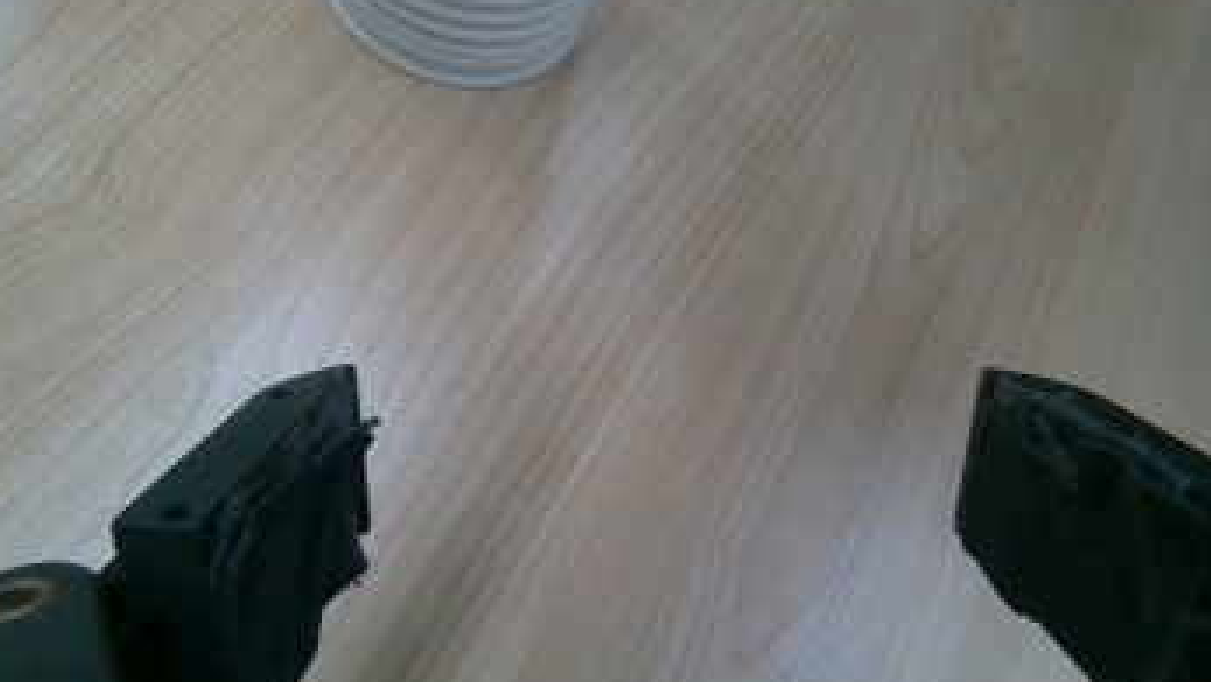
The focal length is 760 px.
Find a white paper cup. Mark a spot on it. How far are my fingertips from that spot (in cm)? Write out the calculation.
Where the fingertips would meet: at (652, 449), depth ≈ 11.4 cm
White paper cup: at (470, 33), depth ≈ 18.3 cm
Ahead = object depth - fingertip depth = 18.3 - 11.4 = 6.9 cm
Right of the fingertips ≈ -3.8 cm
Down from the fingertips ≈ -9.6 cm
Total distance = √(ahead² + right² + down²) = √(6.9² + (-3.8)² + (-9.6)²) = 12.4 cm
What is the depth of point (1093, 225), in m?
0.243
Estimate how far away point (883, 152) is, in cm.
23.0
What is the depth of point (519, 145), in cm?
19.8
